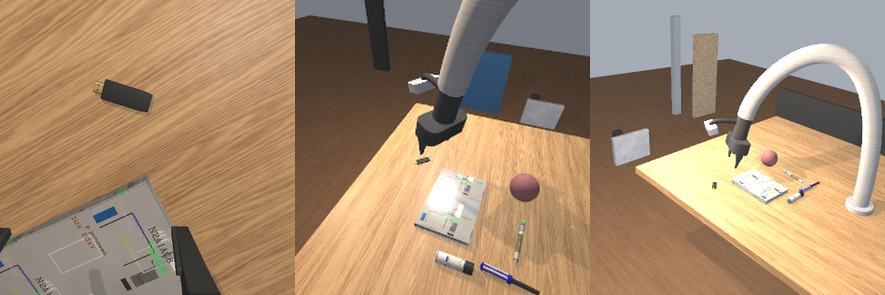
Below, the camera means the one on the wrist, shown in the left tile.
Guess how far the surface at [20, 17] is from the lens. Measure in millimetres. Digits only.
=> 187
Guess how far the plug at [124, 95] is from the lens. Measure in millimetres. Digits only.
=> 195
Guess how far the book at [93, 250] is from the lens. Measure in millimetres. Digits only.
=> 217
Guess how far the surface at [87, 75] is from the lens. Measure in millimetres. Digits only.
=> 197
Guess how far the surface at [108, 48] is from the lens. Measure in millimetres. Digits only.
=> 192
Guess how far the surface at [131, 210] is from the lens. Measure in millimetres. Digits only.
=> 208
